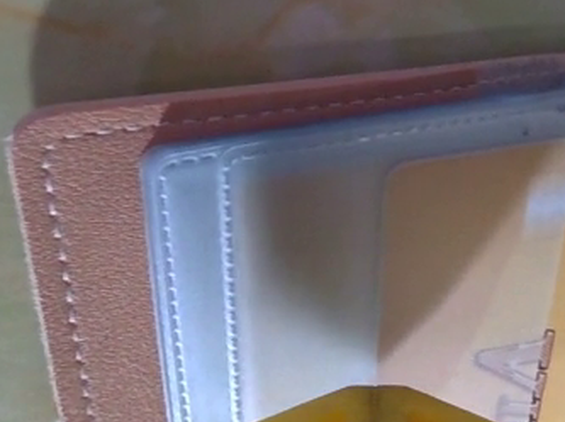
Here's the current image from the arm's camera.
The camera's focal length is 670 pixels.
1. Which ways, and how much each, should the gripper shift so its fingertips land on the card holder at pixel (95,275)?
3.4 centimetres to the left, 2.1 centimetres up, 0.4 centimetres back.
